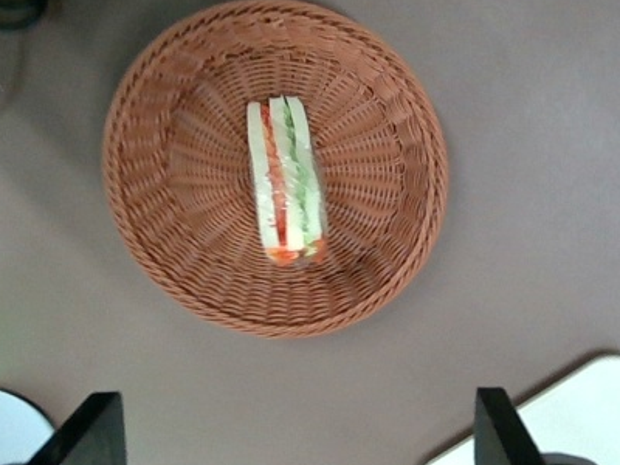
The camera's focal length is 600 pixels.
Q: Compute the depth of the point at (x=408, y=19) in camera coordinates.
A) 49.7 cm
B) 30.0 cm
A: A)
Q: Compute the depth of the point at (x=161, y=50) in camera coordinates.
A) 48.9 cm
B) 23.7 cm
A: A)
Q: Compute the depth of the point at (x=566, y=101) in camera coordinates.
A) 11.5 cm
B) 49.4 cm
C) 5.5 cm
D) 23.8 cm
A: B)
